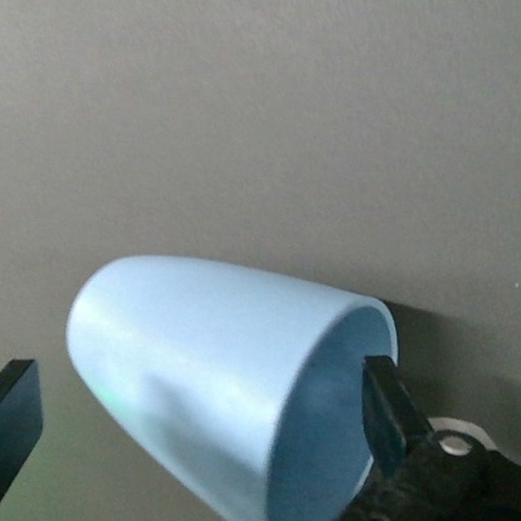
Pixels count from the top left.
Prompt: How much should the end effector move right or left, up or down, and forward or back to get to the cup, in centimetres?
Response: right: 0.7 cm, then up: 1.2 cm, then back: 0.7 cm

